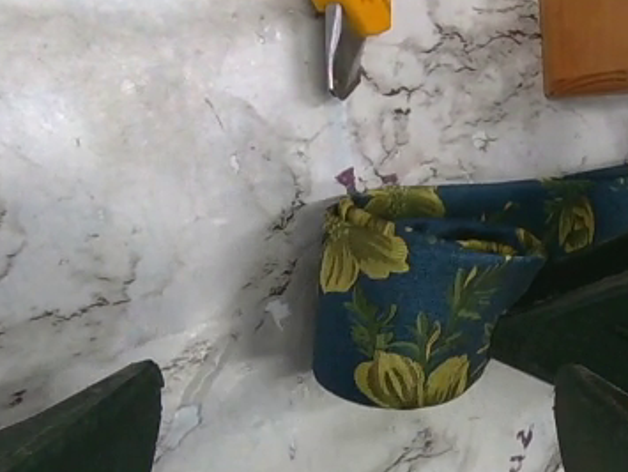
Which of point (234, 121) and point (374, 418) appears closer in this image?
point (234, 121)

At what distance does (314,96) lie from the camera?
0.21 metres

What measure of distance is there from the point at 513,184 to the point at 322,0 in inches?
3.89

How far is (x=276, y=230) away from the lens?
0.20 m

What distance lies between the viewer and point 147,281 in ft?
0.59

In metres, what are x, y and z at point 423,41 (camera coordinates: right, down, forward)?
(0.037, -0.064, 0.232)

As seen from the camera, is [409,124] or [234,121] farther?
[409,124]

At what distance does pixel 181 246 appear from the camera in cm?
18.6

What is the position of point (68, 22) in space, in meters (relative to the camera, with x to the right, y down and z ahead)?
(-0.056, -0.049, 0.169)

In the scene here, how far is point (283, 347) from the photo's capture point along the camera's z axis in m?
0.20

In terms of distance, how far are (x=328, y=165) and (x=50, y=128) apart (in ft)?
0.26

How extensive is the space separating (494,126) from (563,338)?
0.09 meters

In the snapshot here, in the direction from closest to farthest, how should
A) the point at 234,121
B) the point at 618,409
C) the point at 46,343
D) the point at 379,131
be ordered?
the point at 618,409
the point at 46,343
the point at 234,121
the point at 379,131

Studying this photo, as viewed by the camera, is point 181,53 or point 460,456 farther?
point 460,456

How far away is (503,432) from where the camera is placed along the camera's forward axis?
263 mm

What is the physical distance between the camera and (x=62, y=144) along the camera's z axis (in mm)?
169

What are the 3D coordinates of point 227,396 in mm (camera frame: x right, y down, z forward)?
(-24, 45, 195)

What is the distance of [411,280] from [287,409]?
0.06 metres

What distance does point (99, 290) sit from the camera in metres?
0.17

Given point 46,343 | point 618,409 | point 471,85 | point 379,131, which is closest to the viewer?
point 618,409

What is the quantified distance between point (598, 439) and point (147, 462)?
0.09 m

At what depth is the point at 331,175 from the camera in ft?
0.70

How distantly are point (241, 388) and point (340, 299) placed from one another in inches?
1.69
